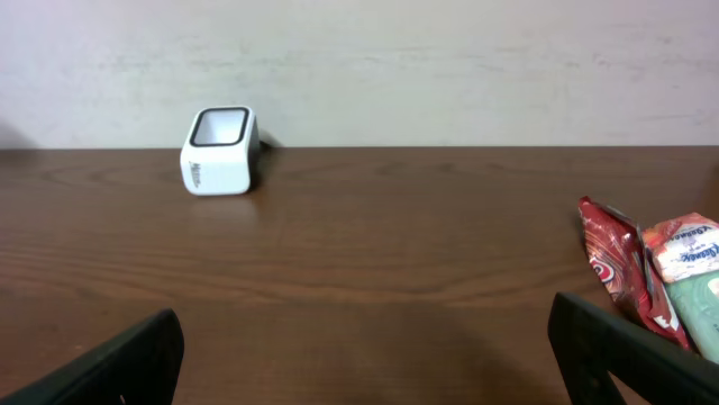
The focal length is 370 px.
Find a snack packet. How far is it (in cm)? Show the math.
Pixel: (620, 262)
Edge pixels: (606, 286), (651, 266)
Size in the image = sqrt((651 - 606)^2 + (286 - 266)^2) = 49 px
Physical size: about 4.0 cm
Distance from the camera = focal length * physical size / size in the image = 370 * 4.0 / 49 = 30.2 cm
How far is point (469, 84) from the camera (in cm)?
55.0
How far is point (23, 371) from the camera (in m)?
0.27
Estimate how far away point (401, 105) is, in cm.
57.0
